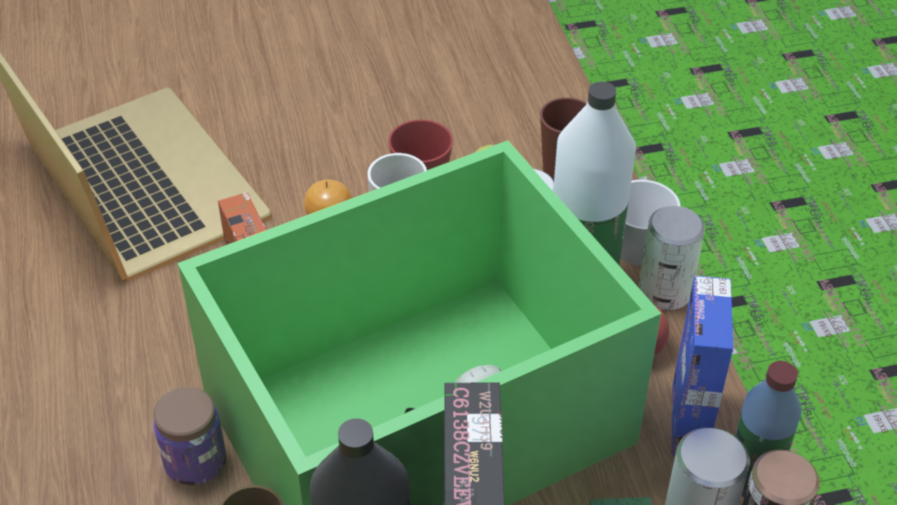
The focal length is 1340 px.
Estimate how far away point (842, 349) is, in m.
2.484
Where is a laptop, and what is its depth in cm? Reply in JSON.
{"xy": [137, 176], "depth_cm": 178.8}
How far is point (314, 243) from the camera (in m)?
1.457
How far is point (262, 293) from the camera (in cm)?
146.7
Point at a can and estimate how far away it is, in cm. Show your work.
Location: (708, 469)
Opposite edges: (674, 463), (745, 478)
Apparent span = √((745 - 674)² + (478 - 463)²) = 73 px
True span ≈ 7.2 cm
Depth = focal length · true span / apparent span = 1340 · 7.2 / 73 = 132.2 cm
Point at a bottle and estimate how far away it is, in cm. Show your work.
Location: (770, 414)
Opposite edges: (738, 421), (793, 438)
Apparent span = √((793 - 738)² + (438 - 421)²) = 58 px
True span ≈ 5.7 cm
Depth = focal length · true span / apparent span = 1340 · 5.7 / 58 = 131.7 cm
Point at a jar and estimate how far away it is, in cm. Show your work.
Location: (189, 435)
Opposite edges: (177, 388), (201, 483)
Apparent span = √((201 - 177)² + (483 - 388)²) = 98 px
True span ≈ 10.8 cm
Depth = focal length · true span / apparent span = 1340 · 10.8 / 98 = 147.7 cm
